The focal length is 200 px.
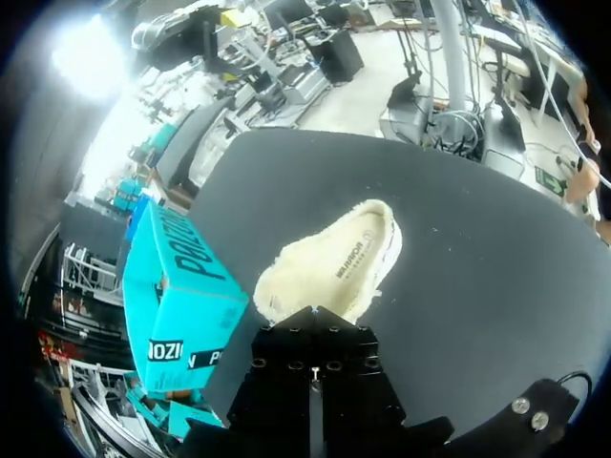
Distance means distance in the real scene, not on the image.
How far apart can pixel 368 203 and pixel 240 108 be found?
3.110 meters

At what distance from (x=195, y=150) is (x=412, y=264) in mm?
1187

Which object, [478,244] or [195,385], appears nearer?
[478,244]

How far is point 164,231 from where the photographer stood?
324mm

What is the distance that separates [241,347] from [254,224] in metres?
0.237

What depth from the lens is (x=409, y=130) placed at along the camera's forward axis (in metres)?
0.829

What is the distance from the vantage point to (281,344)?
7.8 cm

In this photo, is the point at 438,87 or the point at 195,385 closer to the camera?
the point at 195,385

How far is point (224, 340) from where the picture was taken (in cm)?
31.1

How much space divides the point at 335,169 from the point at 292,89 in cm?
170.3

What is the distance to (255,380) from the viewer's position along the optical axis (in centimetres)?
6.1

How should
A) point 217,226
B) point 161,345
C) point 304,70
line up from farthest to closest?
point 304,70 → point 217,226 → point 161,345

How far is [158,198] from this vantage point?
0.940 metres

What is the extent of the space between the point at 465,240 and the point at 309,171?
0.285 m

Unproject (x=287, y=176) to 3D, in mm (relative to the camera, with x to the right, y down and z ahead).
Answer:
(-57, -123, 386)

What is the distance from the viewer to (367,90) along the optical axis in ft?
4.833

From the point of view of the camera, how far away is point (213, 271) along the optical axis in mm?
329

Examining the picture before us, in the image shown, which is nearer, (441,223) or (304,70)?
(441,223)

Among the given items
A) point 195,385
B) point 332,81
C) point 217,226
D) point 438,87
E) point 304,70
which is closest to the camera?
point 195,385

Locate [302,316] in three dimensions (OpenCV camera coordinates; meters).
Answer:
(-0.008, 0.043, 0.105)

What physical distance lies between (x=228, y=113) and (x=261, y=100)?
1132mm

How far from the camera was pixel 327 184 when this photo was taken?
0.333 m

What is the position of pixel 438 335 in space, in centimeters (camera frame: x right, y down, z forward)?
(14.5, 11.6, 18.7)
